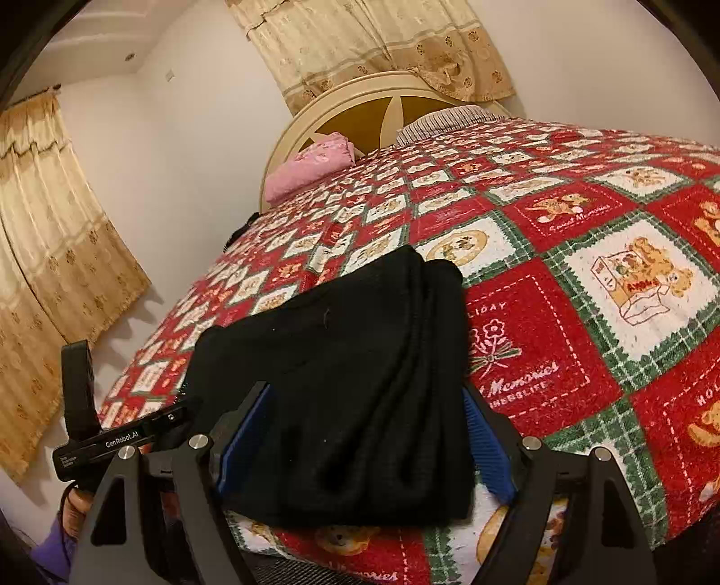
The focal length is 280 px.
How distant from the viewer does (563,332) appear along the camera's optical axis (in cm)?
10.0

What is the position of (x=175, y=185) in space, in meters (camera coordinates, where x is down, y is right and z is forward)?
(-1.024, -1.543, 1.728)

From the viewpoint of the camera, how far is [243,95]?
1.460 metres

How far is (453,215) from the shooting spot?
0.864ft

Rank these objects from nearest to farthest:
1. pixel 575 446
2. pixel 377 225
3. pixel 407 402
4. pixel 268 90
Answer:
pixel 575 446, pixel 407 402, pixel 377 225, pixel 268 90

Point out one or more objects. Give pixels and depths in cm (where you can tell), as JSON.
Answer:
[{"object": "quilt", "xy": [607, 279]}, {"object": "pink folded cloth", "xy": [311, 166], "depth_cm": 139.3}, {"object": "pants", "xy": [360, 368], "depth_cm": 13.2}, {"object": "striped pillow", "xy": [450, 119], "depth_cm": 118.6}]

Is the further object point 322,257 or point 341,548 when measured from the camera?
point 322,257

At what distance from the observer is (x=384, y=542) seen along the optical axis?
9.1 cm

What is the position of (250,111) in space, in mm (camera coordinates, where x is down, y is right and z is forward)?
(-1477, -832, 1546)

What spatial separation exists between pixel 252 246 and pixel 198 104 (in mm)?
1911

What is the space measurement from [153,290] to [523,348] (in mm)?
2001

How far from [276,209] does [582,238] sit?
1.517m

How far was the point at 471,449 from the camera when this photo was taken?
91 millimetres

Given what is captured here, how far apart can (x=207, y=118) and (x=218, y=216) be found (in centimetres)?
89.0

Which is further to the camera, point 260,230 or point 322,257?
point 260,230

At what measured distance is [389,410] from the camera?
0.109 meters

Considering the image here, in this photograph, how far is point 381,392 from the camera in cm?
11.5

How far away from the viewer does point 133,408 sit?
1.130 feet
